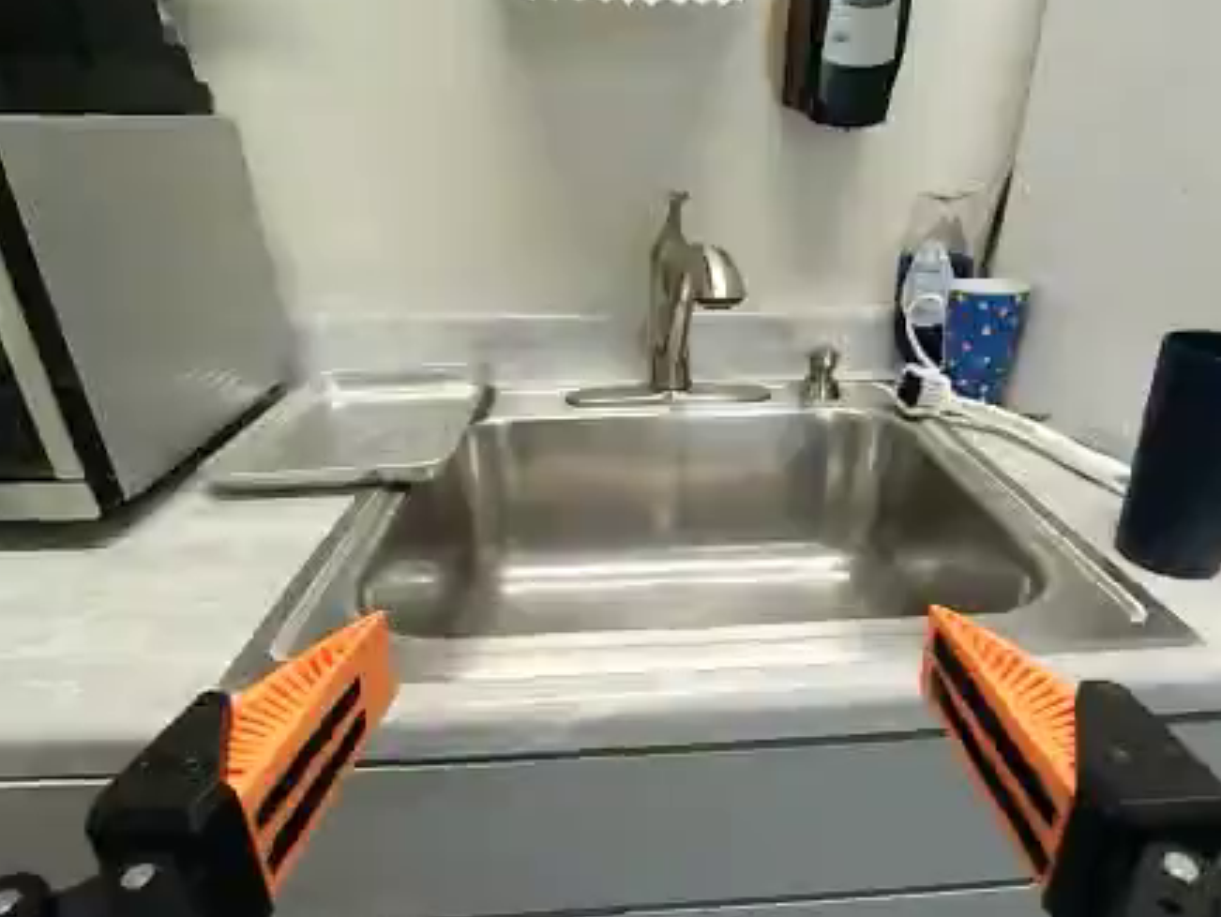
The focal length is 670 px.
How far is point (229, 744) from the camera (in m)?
0.124
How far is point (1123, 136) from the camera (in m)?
0.626
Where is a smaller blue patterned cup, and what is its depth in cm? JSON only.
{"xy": [983, 322], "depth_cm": 76.5}
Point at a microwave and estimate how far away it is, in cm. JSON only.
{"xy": [21, 313], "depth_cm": 47.1}
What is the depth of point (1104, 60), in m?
0.651
